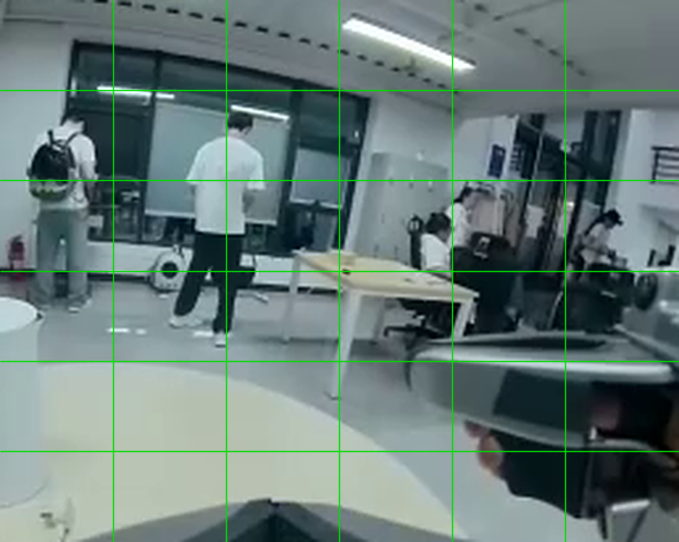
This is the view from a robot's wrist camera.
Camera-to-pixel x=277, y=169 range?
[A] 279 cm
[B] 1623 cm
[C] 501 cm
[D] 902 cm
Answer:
C
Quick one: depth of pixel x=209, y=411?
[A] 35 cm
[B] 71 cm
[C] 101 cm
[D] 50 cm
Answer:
B
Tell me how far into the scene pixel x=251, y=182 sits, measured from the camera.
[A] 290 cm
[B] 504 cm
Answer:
A
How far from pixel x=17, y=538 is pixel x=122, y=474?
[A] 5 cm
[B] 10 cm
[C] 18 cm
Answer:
C
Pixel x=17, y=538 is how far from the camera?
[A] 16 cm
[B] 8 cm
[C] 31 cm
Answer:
C
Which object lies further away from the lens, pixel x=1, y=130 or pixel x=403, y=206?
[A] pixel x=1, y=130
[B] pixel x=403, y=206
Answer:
B
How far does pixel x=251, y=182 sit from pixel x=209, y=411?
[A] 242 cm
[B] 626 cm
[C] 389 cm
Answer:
A
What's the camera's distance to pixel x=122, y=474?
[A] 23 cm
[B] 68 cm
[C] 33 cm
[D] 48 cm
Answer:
D
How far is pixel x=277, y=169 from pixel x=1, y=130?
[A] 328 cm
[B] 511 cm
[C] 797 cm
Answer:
A
